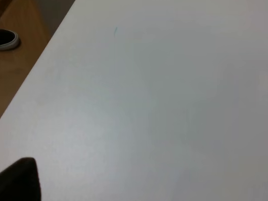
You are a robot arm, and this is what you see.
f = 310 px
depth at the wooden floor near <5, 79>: 53 inches
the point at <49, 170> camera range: 14 inches
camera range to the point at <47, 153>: 14 inches
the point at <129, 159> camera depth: 14 inches
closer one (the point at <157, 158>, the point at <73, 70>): The point at <157, 158>
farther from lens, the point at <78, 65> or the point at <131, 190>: The point at <78, 65>
